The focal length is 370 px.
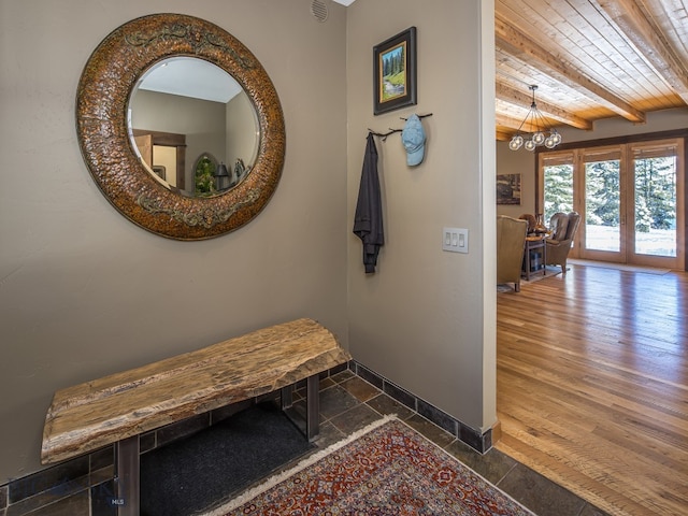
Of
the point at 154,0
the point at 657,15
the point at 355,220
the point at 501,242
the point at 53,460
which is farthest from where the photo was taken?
the point at 501,242

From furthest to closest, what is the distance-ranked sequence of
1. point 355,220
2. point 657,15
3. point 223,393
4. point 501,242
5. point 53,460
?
point 501,242 > point 657,15 > point 355,220 > point 223,393 > point 53,460

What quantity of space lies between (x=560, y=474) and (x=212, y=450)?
171cm

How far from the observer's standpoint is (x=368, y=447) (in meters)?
1.91

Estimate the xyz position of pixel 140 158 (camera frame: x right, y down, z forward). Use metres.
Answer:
(-1.00, -0.49, 1.80)

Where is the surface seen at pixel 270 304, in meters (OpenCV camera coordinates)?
(-0.47, 0.30, 2.35)

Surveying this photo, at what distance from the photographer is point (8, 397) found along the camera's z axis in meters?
1.61

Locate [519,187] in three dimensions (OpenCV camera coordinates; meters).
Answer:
(4.18, -1.68, 8.78)

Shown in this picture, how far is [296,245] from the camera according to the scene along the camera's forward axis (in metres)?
2.43

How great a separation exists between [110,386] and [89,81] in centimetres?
136

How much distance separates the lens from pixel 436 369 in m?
2.12

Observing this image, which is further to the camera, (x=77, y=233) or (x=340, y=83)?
(x=340, y=83)

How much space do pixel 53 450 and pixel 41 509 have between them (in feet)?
2.25

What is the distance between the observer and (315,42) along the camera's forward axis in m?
2.44

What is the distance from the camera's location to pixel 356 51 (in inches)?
99.6

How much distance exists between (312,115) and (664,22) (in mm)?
3579

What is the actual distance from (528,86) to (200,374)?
18.6ft

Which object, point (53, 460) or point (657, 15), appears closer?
point (53, 460)

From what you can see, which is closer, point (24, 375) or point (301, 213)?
point (24, 375)

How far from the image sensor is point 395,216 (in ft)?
7.70

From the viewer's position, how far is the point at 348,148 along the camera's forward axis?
8.64 ft

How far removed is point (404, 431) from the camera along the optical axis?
6.70 feet

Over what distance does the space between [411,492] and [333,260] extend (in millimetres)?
1494
